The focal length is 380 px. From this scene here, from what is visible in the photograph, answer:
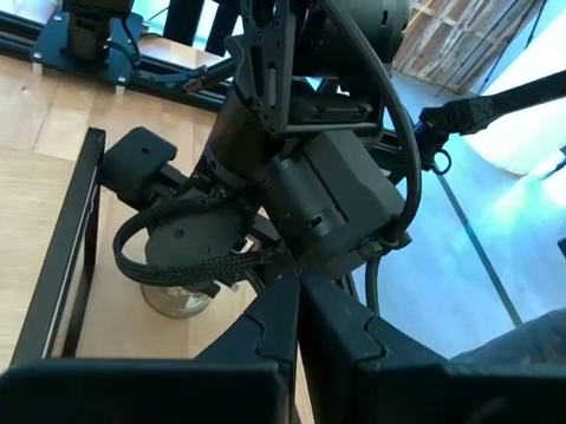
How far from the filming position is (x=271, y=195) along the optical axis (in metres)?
0.226

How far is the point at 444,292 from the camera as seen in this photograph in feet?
6.407

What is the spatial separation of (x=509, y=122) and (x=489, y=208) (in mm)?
791

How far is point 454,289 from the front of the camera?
199.8 centimetres

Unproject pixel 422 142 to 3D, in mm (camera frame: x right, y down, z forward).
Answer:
(267, -134, 757)

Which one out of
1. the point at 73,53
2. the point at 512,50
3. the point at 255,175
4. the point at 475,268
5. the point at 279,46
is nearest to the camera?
the point at 279,46

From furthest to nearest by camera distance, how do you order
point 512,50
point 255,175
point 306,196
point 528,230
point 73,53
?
1. point 512,50
2. point 528,230
3. point 73,53
4. point 255,175
5. point 306,196

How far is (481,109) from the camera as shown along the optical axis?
67.8 cm

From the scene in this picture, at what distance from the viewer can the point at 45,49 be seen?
0.498m

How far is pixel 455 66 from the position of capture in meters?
3.645

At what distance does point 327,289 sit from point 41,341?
136 millimetres

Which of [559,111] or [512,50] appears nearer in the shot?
[559,111]

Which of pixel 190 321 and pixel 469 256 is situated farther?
pixel 469 256

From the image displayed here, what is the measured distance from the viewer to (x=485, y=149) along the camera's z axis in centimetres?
317.2

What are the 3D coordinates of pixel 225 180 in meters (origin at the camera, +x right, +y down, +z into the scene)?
(-0.039, -0.021, 0.253)

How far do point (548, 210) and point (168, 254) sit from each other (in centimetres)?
352.6

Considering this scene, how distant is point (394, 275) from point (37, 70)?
1.691m

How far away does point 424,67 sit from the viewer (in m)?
3.653

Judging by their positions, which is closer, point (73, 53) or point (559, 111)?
point (73, 53)

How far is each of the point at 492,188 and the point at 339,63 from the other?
3.087 meters

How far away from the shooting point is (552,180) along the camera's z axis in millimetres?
3523

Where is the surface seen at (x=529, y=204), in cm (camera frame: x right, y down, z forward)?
(185.4, -5.2, 298.6)

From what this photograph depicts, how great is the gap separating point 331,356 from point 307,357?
0.066 ft
